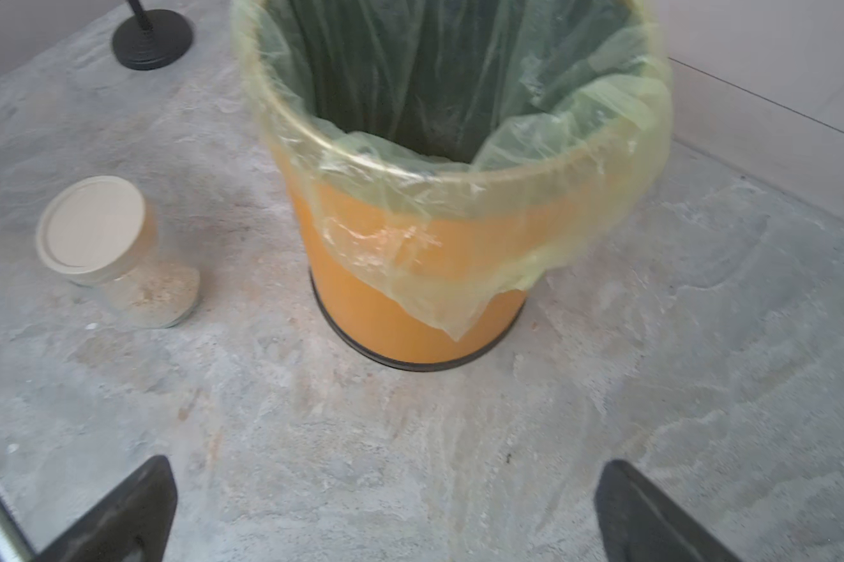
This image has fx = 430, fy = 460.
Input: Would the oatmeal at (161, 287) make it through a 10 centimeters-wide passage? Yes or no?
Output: yes
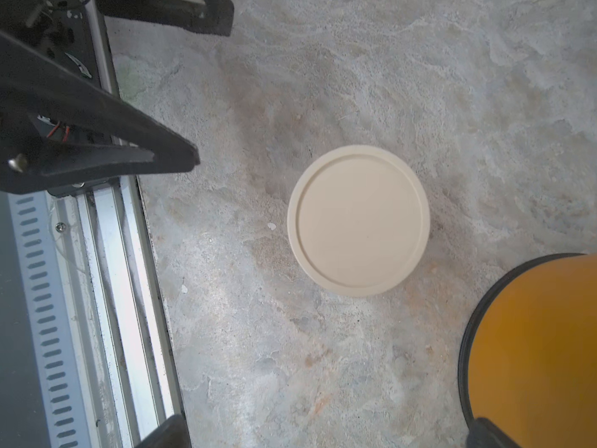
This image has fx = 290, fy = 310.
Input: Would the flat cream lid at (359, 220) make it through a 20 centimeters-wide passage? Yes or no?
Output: yes
